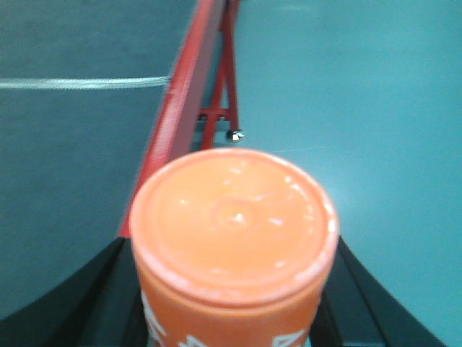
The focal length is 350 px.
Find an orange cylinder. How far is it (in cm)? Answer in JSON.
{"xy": [232, 217], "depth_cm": 9.0}
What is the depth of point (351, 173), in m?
1.373
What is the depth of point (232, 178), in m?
0.100
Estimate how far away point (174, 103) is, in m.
0.515
